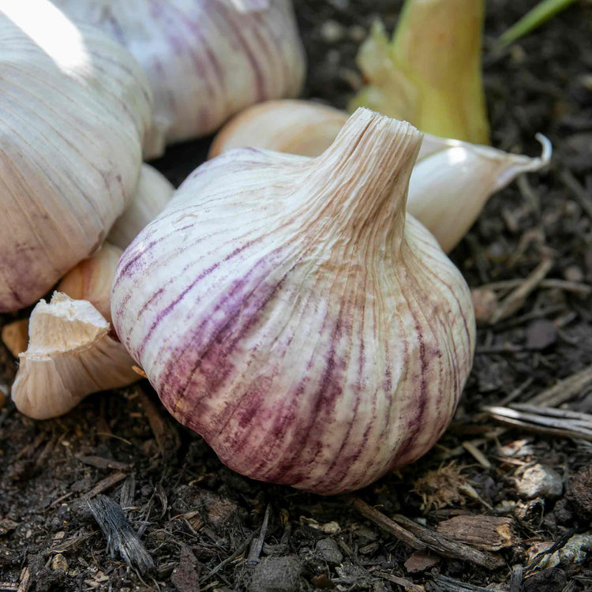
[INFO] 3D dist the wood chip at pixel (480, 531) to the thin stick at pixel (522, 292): 0.06 metres
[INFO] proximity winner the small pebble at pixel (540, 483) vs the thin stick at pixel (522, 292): The small pebble
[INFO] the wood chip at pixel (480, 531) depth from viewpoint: 0.15 metres
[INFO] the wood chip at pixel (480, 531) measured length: 0.01 metres
